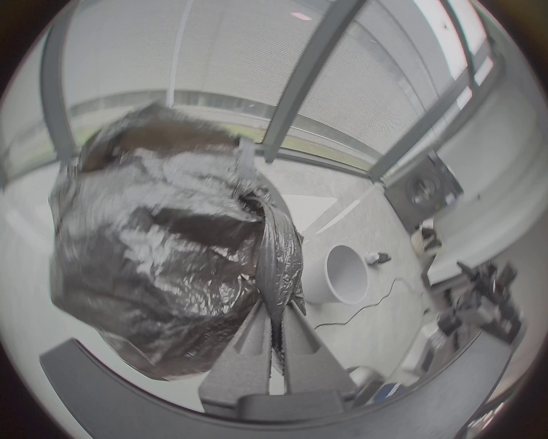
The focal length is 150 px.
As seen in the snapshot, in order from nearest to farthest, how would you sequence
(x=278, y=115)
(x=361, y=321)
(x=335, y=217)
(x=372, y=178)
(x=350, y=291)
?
(x=350, y=291) → (x=361, y=321) → (x=278, y=115) → (x=335, y=217) → (x=372, y=178)

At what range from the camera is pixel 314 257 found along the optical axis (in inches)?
30.19

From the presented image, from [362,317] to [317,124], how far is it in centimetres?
138.0

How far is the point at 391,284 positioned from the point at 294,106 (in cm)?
139.4

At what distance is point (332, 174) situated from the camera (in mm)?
1318

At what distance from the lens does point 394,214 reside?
1.424 metres

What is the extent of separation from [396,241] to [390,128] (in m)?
1.147

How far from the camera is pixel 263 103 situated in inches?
31.67

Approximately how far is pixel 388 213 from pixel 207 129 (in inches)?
75.64

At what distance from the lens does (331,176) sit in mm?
1277

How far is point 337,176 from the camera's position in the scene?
132.4 centimetres

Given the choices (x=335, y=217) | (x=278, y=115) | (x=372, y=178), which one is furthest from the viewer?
(x=372, y=178)

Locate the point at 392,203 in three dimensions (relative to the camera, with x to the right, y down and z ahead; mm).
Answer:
(1370, -185, 1425)

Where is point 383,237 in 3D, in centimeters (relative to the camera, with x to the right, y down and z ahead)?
(99.2, 16.3, 114.3)

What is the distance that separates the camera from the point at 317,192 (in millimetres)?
1059

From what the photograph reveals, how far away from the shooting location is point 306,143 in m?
1.186

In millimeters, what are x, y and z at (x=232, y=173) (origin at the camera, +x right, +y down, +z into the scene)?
(-50, -55, 170)

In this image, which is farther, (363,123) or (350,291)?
(363,123)

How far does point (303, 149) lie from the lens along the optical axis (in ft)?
4.047

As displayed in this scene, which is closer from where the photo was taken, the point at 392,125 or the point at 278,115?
the point at 278,115

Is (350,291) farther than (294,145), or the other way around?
(294,145)

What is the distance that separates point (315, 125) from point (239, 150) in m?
1.134

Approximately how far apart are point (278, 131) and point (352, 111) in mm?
695
